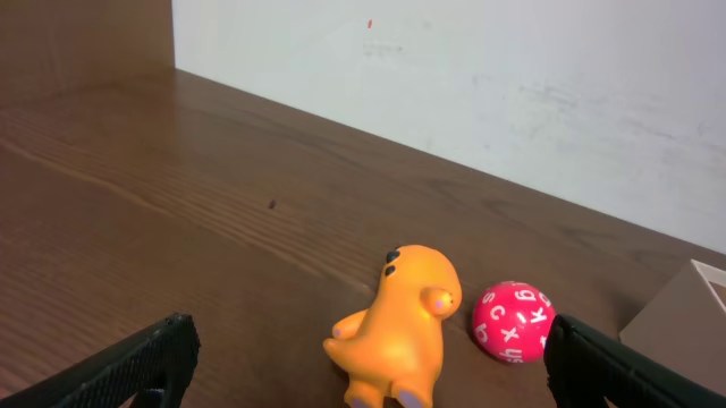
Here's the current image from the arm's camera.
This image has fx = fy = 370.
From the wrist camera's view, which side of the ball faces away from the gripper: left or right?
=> right
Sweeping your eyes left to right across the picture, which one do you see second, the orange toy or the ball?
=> the ball
